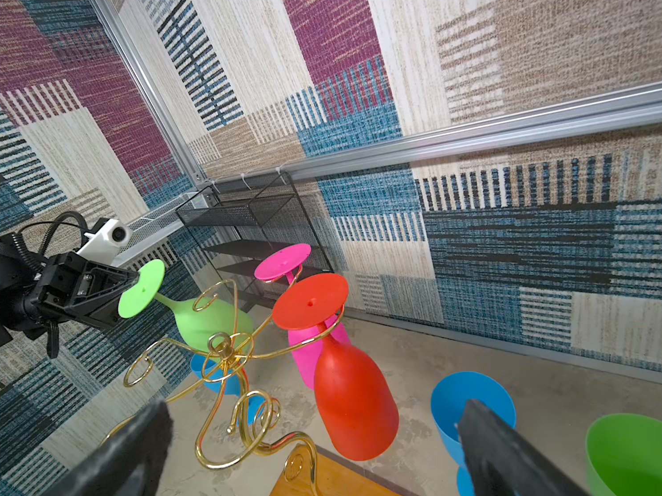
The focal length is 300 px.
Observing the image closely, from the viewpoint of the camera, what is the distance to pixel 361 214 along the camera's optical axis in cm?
63.7

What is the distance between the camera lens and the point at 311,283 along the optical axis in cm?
30.2

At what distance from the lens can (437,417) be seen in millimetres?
348

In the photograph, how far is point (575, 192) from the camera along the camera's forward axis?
41.6cm

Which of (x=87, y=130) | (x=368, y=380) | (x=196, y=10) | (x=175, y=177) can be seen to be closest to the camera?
(x=368, y=380)

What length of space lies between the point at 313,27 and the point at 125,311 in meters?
0.464

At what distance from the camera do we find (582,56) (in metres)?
0.338

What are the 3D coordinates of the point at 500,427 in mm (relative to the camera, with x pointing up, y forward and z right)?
(-45, 82, 45)

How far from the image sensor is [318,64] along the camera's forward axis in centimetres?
49.4

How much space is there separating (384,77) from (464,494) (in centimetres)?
55.8

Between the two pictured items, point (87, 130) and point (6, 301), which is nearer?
point (6, 301)

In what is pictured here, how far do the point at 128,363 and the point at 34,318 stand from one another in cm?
45.3

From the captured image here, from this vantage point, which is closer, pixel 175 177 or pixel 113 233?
pixel 113 233

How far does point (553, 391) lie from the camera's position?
1.569 feet

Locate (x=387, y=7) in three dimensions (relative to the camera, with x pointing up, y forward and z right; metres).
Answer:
(0.296, 0.400, 0.073)

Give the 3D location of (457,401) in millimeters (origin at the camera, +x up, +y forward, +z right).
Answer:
(-179, 382, 157)

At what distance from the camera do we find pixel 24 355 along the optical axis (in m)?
0.607

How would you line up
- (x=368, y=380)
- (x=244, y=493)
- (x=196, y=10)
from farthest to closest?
(x=196, y=10) > (x=244, y=493) > (x=368, y=380)

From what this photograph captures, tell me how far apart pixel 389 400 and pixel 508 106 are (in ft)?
1.212

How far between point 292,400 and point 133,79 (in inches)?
33.11

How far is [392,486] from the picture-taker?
44.5cm

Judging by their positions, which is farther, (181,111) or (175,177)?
(175,177)

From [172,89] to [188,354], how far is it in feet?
2.265
